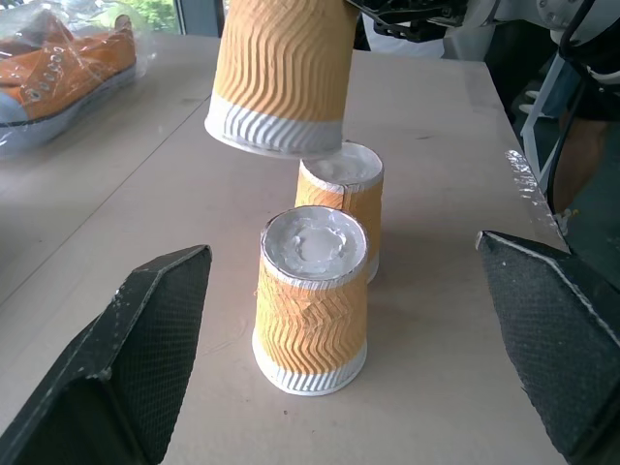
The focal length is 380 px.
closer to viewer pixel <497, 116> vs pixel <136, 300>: pixel <136, 300>
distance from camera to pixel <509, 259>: 3.4 inches
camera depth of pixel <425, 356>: 8.9 inches
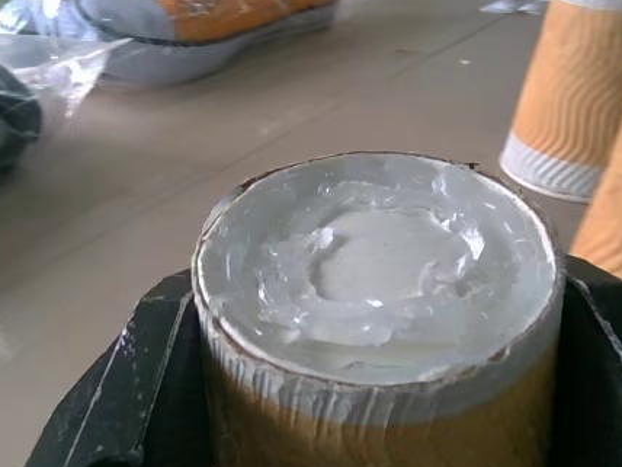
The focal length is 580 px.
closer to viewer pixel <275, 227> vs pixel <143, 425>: pixel <143, 425>
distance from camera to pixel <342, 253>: 3.3 inches
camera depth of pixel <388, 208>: 3.6 inches
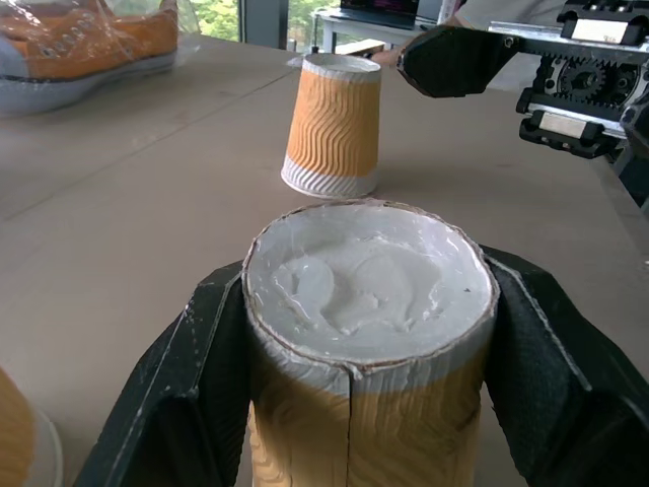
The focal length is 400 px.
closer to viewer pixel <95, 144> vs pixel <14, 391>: pixel <14, 391>
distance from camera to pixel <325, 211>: 3.7 inches
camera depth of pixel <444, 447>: 3.0 inches
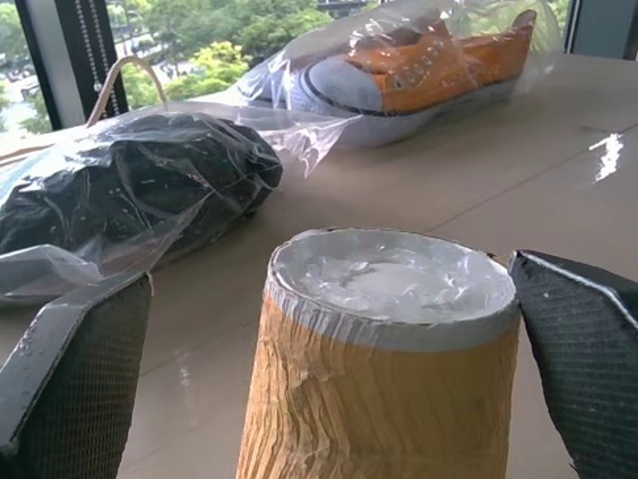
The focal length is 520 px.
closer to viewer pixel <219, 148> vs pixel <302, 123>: pixel <219, 148>
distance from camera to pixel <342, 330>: 3.5 inches
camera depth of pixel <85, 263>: 8.0 inches
